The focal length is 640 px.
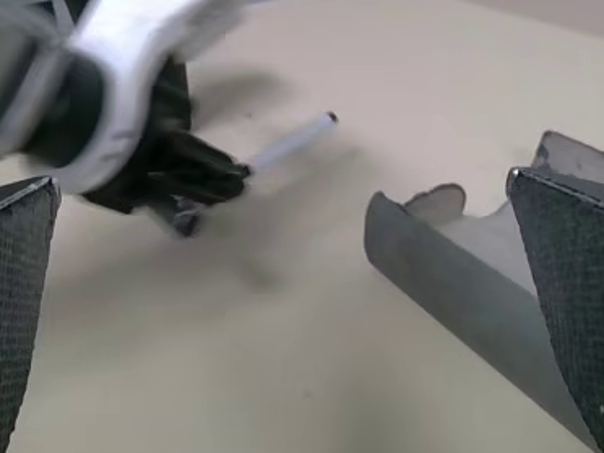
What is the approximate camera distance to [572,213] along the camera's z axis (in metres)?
0.089

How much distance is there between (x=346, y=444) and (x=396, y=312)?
0.065 metres

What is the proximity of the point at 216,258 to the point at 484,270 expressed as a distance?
121 mm

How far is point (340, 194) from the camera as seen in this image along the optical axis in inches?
13.38

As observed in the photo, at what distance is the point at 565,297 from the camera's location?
0.091 metres

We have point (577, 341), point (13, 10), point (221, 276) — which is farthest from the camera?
point (221, 276)

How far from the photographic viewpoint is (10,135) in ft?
0.682

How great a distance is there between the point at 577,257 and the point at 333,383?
0.160 m

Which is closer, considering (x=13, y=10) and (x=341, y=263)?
(x=13, y=10)

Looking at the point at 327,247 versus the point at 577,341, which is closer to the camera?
the point at 577,341

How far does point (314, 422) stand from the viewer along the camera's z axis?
0.224 meters

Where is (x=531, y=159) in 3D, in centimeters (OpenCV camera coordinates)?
(12.2, -3.6, 35.5)

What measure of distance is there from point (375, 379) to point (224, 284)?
81 millimetres

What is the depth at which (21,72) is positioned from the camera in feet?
0.662

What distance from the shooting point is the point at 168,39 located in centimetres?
24.5

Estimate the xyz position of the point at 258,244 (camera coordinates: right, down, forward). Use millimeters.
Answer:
(-21, 8, 308)

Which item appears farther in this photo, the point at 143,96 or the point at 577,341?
the point at 143,96

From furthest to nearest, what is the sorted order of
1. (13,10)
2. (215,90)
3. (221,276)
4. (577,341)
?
1. (215,90)
2. (221,276)
3. (13,10)
4. (577,341)

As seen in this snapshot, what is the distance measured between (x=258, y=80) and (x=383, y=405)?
32.3 centimetres

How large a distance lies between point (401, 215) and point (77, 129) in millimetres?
131

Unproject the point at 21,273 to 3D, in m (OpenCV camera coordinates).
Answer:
(-0.037, 0.006, 0.081)

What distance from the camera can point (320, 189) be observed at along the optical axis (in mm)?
346

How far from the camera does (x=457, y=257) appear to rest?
0.248 m
